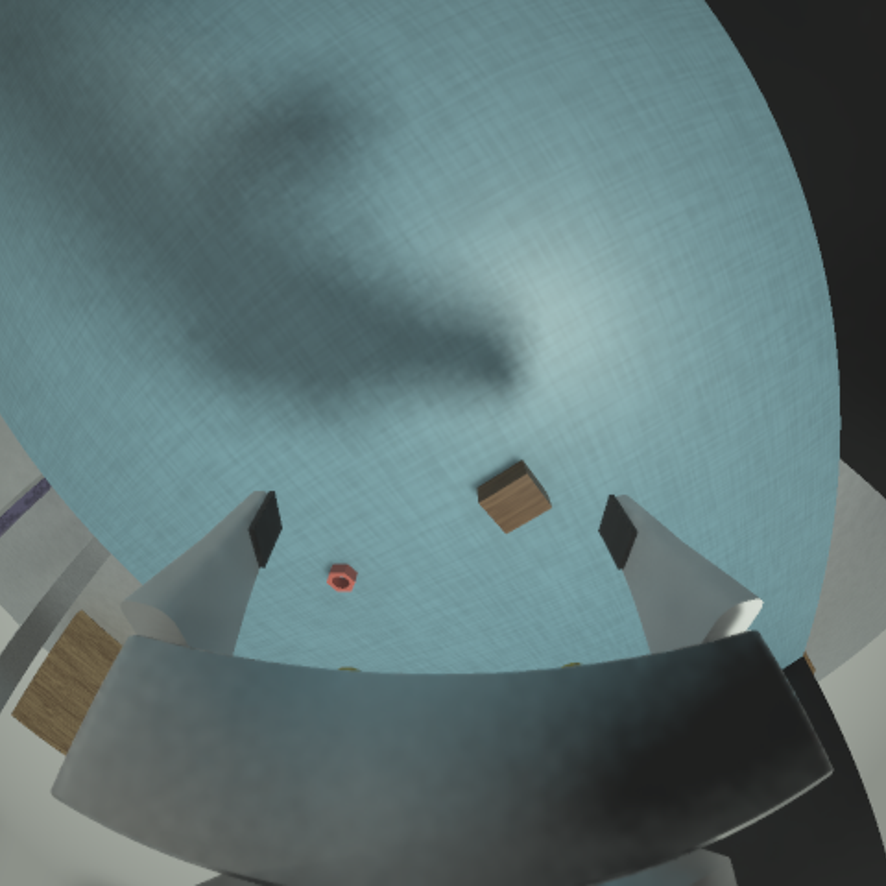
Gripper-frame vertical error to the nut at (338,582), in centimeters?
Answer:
Down: 11.6 cm
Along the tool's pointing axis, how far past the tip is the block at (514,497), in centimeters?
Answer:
6.9 cm
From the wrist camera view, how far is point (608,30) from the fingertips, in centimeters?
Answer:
21.0 cm
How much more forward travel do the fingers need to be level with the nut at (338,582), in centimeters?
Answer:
8.3 cm
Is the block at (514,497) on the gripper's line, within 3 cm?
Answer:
No
